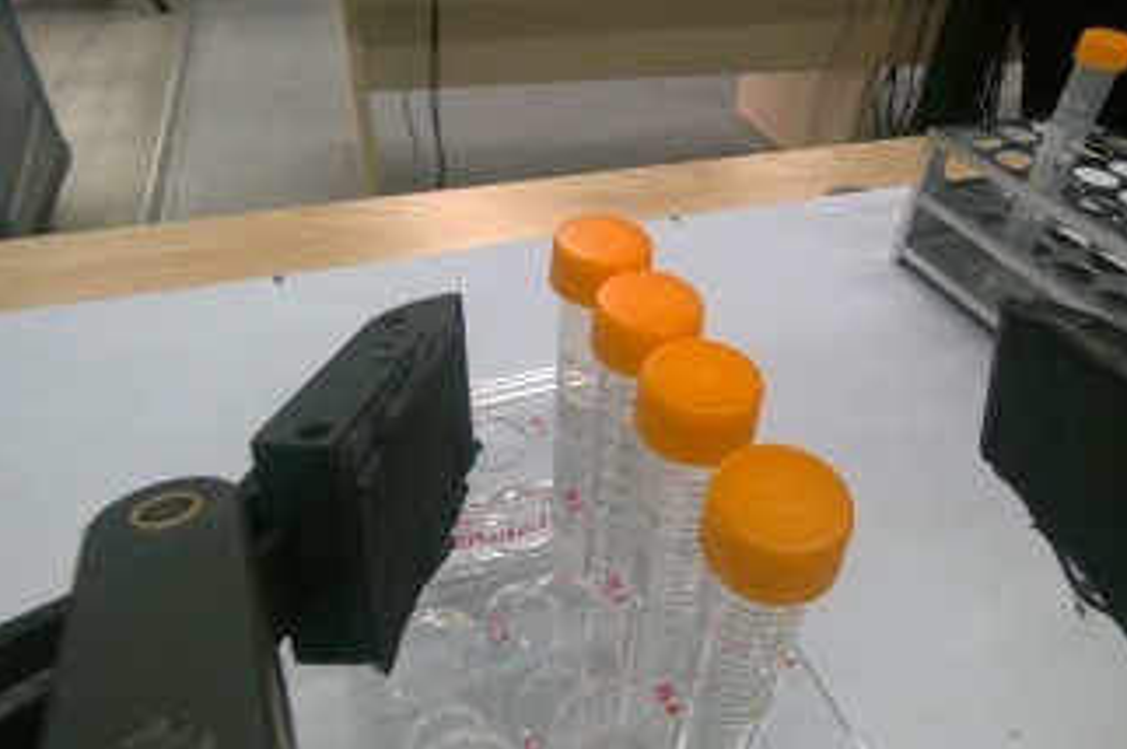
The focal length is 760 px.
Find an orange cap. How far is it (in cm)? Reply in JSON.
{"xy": [778, 509], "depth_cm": 10.3}
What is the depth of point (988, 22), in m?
1.37
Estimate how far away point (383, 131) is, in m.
1.94
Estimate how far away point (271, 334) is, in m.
0.31
